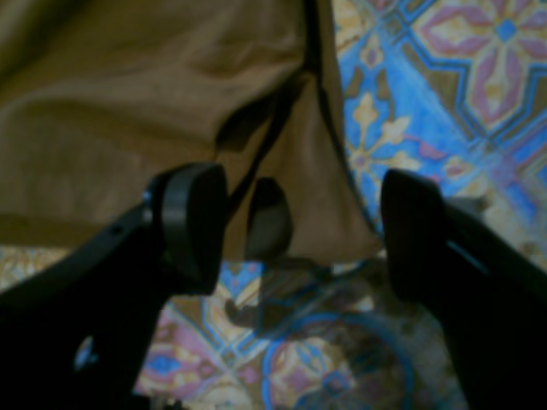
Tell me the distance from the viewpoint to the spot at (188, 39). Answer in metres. Roughly 0.145 metres.
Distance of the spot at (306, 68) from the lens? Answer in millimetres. It's 156 millimetres away.
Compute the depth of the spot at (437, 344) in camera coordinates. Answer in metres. I'd estimate 0.169 metres.
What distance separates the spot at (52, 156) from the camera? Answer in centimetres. Somewhere near 15.6 centimetres.
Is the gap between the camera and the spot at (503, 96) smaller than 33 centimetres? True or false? True
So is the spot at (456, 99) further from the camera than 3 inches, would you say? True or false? True
